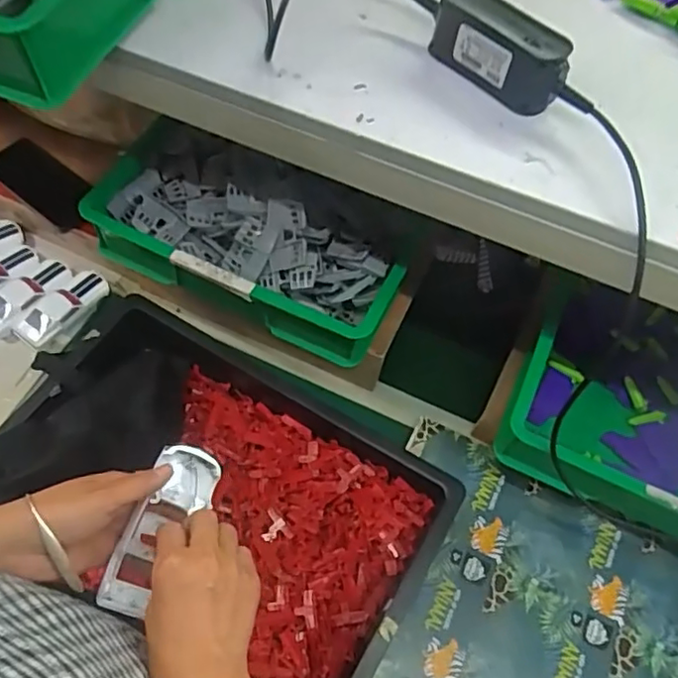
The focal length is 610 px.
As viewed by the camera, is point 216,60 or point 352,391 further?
point 352,391

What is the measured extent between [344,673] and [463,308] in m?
0.53

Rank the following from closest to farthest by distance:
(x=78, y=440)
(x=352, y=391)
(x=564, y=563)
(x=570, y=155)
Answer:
(x=570, y=155)
(x=78, y=440)
(x=564, y=563)
(x=352, y=391)

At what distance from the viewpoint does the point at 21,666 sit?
0.27 meters

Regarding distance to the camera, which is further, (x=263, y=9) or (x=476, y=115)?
(x=263, y=9)

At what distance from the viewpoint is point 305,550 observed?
65.6cm

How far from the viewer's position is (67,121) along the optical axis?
0.84m

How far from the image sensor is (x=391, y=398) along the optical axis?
2.658 ft

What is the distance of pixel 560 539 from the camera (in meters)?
0.71

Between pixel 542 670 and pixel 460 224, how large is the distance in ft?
1.55

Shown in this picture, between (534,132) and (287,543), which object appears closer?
(534,132)

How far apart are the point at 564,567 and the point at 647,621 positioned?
9.8 cm

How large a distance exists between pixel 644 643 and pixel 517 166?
52.7 cm

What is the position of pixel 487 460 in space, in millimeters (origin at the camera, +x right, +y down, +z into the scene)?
(179, 150, 751)

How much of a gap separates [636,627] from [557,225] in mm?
468

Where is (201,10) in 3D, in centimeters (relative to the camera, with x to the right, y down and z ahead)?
(-13.2, -31.1, 59.4)

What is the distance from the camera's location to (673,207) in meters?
0.49

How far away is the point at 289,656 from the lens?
59.2 centimetres

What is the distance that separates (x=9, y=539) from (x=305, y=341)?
0.39m

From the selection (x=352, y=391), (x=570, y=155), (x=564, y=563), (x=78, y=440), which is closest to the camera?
(x=570, y=155)

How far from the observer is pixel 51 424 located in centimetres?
64.2

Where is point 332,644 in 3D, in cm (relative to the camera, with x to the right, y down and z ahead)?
(-0.7, 30.5, 59.6)

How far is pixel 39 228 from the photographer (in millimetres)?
881
